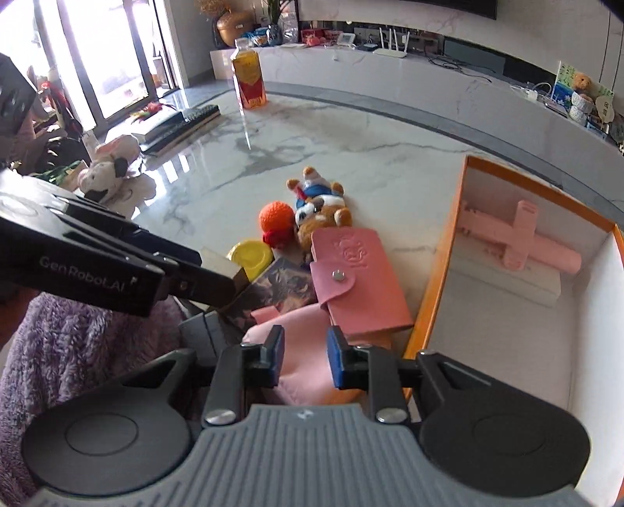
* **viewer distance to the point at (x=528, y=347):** 9.3in
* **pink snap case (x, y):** (x=359, y=273)
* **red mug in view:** 0
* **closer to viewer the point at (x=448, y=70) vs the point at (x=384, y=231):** The point at (x=384, y=231)
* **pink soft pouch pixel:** (x=308, y=374)
